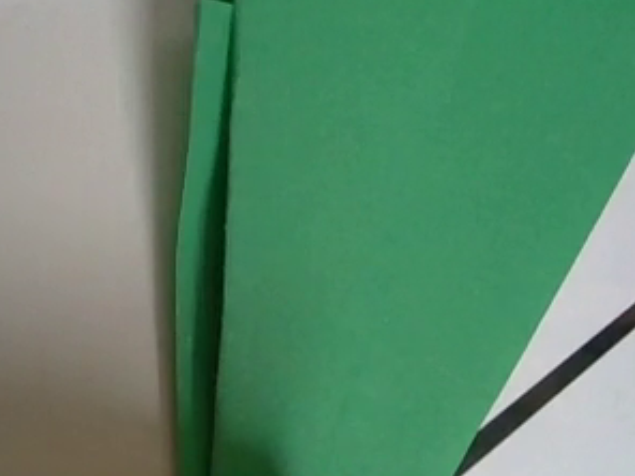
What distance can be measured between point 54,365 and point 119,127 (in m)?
0.025

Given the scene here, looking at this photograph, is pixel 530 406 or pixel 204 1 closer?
pixel 204 1

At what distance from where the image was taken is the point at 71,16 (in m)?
0.082

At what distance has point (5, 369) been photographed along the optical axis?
0.257 ft

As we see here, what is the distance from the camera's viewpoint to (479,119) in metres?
0.111

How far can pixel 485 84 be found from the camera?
0.111 metres

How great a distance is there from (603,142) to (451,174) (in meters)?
0.035

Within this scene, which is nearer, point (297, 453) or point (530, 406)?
point (297, 453)

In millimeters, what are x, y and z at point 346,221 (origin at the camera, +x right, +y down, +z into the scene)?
(3, -2, 97)

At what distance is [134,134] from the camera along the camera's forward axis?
0.285ft

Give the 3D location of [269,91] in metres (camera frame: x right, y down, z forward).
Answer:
(-0.005, -0.016, 0.091)

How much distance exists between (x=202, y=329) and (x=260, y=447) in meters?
0.014

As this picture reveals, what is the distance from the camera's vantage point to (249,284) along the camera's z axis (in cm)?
9.0

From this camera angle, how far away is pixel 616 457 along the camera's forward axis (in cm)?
14.2

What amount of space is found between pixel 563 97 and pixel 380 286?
4.4 cm

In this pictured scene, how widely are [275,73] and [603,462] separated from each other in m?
0.089

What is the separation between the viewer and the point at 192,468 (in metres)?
0.090

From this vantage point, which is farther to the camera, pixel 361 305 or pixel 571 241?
pixel 571 241

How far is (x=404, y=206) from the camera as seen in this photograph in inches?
4.03

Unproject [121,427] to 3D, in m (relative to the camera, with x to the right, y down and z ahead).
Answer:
(-0.020, 0.019, 0.086)

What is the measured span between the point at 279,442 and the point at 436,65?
49 mm
